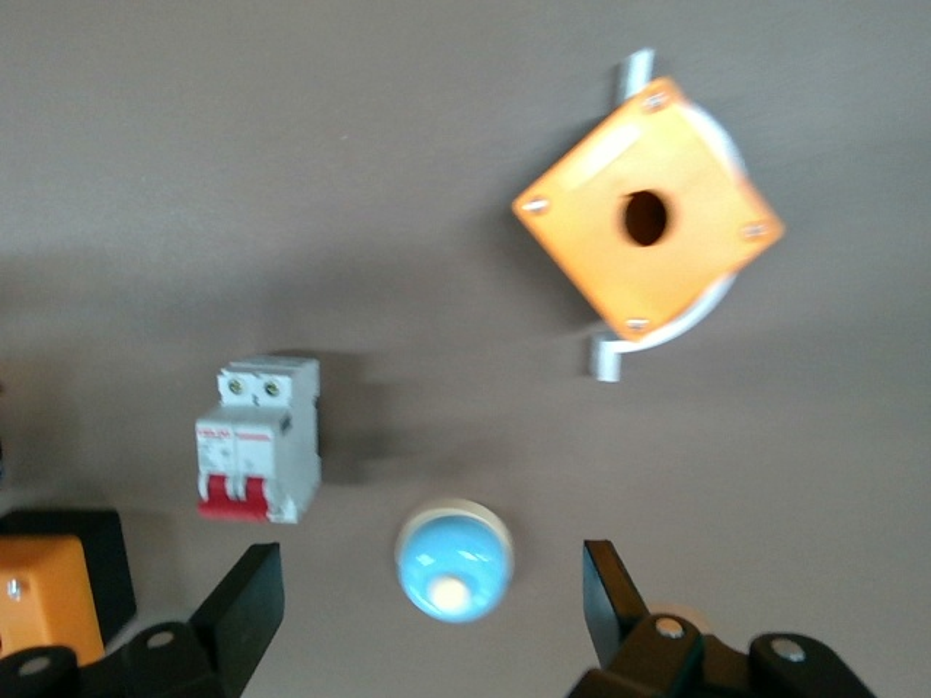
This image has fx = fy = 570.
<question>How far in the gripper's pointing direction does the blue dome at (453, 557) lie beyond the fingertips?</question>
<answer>About 12.3 cm.</answer>
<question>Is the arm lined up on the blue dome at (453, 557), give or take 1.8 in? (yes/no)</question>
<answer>no</answer>
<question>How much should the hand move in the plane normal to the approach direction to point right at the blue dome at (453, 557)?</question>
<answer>0.4 cm to the right, then 6.3 cm down.</answer>
